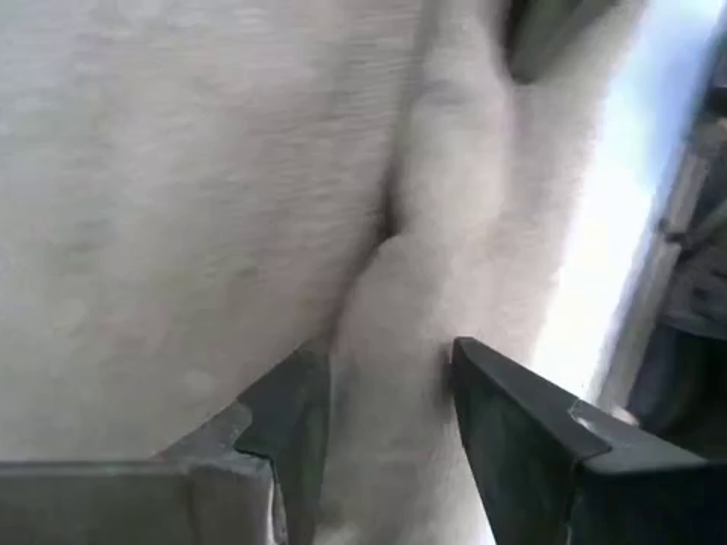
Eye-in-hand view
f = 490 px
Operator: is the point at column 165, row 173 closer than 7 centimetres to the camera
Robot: No
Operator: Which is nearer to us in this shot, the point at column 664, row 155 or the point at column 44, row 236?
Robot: The point at column 44, row 236
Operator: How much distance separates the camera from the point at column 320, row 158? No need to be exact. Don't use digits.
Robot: Fourteen centimetres
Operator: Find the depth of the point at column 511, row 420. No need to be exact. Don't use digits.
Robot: Eight centimetres
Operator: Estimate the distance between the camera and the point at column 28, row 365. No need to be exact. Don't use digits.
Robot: Eleven centimetres
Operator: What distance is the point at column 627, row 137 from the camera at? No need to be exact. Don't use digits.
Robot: Twenty-three centimetres
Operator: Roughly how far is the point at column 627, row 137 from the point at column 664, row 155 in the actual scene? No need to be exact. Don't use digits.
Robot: Three centimetres
